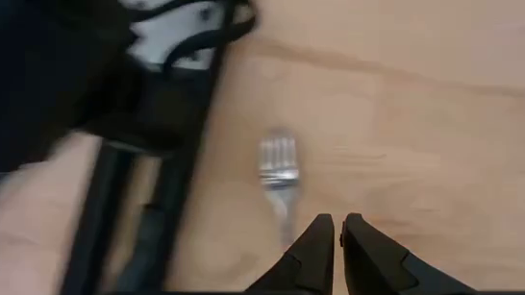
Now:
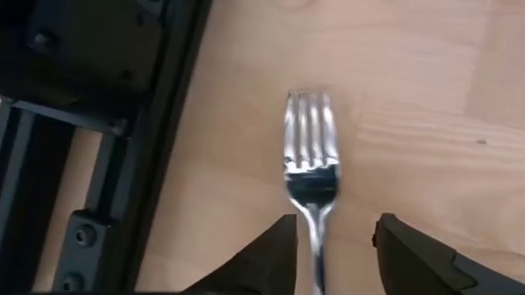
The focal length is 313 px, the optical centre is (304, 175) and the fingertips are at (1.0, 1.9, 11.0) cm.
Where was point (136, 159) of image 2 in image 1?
[179, 173]
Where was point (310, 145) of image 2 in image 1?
[281, 163]
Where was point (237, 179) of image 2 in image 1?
[234, 183]
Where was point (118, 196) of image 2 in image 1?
[169, 195]
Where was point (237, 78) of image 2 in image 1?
[234, 122]
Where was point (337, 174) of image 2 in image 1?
[297, 178]
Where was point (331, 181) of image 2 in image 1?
[294, 182]
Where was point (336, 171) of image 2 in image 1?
[297, 177]
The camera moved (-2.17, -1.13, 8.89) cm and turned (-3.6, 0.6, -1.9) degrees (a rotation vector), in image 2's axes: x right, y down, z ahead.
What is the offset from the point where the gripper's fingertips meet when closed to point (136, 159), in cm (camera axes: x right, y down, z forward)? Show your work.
In image 1: (179, 173)
Lens distortion: small
Corrected for the turn = (179, 173) rotated by (3.6, -0.6, 1.9) degrees = (175, 149)
Shift in x = 175 − 136 = 39 px
Pixels from centre = 175 − 304 = -129 px
Depth = (focal length × move right − pixels from centre × move ahead) ÷ shift = (313 × (-2.17) − (-129) × 8.89) ÷ 39 = (-679.21 − (-1146.81)) ÷ 39 = 467.6 ÷ 39 = 12.0 cm
Right of the camera = (x − centre x) × depth ÷ focal length = (136 − 304) × 12.0 ÷ 313 = -6.4 cm
Down from the camera = (y − centre y) × depth ÷ focal length = (159 − 175) × 12.0 ÷ 313 = -0.6 cm
From the fingertips = (right, down, depth) − fingertips = (-6.4, -0.6, 12.0) − (1.0, 1.9, 11.0) = (-7.4, -2.5, 1.0) cm
Between the fingers? no
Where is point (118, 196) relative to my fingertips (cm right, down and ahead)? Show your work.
In image 1: (169, 195)
Lens distortion: small
Corrected for the turn = (169, 195) rotated by (3.6, -0.6, 1.9) degrees = (165, 171)
Shift in x = 165 − 118 = 47 px
Pixels from centre = 165 − 304 = -139 px
Depth = (focal length × move right − pixels from centre × move ahead) ÷ shift = (313 × (-2.17) − (-139) × 8.89) ÷ 47 = (-679.21 − (-1235.71)) ÷ 47 = 556.5 ÷ 47 = 11.8 cm
Right of the camera = (x − centre x) × depth ÷ focal length = (118 − 304) × 11.8 ÷ 313 = -7.0 cm
Down from the camera = (y − centre y) × depth ÷ focal length = (196 − 175) × 11.8 ÷ 313 = 0.8 cm
From the fingertips = (right, down, depth) − fingertips = (-7.0, 0.8, 11.8) − (1.0, 1.9, 11.0) = (-8.0, -1.1, 0.8) cm
Between the fingers? no
